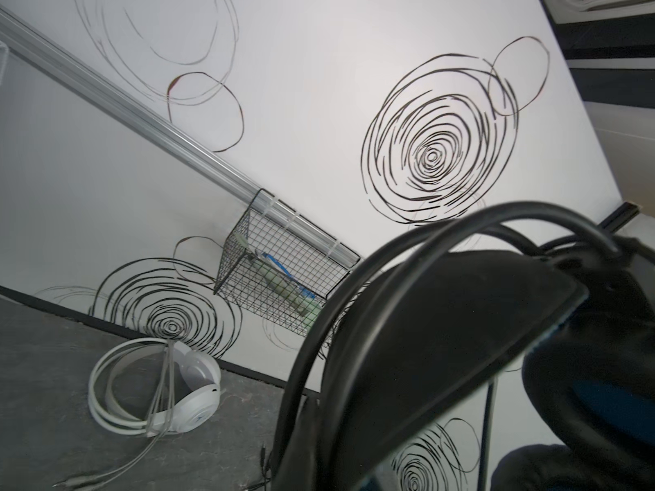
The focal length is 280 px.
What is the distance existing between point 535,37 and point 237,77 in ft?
1.69

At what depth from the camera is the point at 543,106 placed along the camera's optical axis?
21.44 inches

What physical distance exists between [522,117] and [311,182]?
438mm

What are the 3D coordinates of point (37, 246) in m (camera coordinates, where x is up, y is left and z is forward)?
(-0.002, 0.550, 0.517)

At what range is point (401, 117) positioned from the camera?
1.678ft

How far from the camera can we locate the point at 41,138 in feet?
1.46

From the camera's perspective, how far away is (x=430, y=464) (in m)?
0.81

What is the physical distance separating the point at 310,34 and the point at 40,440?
0.70m

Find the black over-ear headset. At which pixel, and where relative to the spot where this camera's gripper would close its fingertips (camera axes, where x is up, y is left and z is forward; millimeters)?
(638, 366), offset (7, -125, 15)

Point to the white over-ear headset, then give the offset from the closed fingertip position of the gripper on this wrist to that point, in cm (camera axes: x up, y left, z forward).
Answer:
(197,392), offset (-20.3, 24.1, 41.3)

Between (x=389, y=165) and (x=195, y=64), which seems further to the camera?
(x=389, y=165)

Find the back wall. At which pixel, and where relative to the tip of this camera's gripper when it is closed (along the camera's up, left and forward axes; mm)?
(319, 127), offset (252, 13, 406)

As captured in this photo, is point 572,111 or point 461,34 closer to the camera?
point 461,34

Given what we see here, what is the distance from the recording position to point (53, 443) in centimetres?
40.7

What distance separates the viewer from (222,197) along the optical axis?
53.6 centimetres

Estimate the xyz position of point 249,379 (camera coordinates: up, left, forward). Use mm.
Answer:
(-331, 206, 718)

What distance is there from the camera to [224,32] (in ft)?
1.36

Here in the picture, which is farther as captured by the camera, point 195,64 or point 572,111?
point 572,111

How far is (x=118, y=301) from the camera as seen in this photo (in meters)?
0.60

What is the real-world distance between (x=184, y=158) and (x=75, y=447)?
1.495 ft
